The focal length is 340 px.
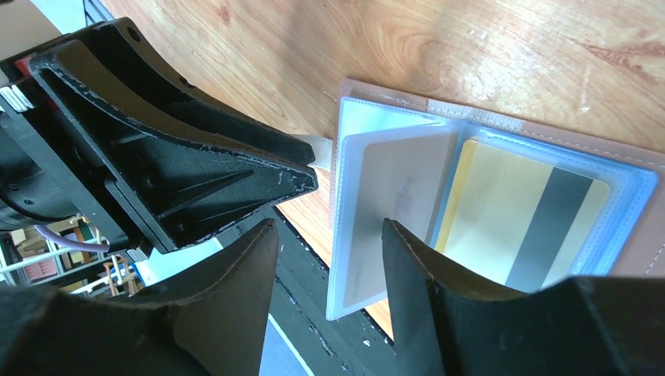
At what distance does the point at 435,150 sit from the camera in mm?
146

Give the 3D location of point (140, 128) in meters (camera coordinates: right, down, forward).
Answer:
(-0.075, -0.023, 0.134)

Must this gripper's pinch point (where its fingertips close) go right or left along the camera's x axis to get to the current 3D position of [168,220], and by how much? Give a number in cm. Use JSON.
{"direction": "left", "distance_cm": 7.2}

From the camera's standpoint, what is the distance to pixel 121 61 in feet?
0.524

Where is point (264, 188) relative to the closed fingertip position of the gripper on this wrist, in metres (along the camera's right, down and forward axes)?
(-0.028, -0.017, 0.027)

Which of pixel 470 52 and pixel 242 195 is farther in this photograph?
pixel 242 195

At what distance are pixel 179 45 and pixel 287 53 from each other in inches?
6.92

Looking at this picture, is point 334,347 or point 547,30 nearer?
point 547,30

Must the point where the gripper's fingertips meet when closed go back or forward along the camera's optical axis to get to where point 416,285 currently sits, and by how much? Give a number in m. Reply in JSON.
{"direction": "back", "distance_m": 0.062}

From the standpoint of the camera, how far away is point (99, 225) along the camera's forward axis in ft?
0.503

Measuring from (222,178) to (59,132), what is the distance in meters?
0.067

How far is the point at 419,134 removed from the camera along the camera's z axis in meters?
0.136

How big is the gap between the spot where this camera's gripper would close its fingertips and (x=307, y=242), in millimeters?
130

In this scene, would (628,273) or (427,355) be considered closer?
(427,355)

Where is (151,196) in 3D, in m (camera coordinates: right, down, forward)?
(-0.083, 0.005, 0.156)

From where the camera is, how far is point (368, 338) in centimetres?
24.8

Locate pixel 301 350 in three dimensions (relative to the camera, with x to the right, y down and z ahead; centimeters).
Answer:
(-2.6, 15.7, 31.9)

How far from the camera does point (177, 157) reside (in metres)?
0.156

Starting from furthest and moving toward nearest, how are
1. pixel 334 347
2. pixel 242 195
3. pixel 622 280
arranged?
pixel 334 347, pixel 242 195, pixel 622 280

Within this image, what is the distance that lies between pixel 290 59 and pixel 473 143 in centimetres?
13.8

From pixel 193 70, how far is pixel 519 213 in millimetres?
317

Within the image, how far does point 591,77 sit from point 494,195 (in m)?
0.055

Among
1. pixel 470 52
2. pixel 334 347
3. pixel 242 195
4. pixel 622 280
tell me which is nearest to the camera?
pixel 622 280

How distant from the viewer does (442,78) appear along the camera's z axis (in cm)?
15.7

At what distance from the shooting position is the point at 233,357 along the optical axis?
8.4 centimetres

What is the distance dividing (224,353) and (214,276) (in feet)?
0.059

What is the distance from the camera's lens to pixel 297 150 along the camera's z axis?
7.79 inches
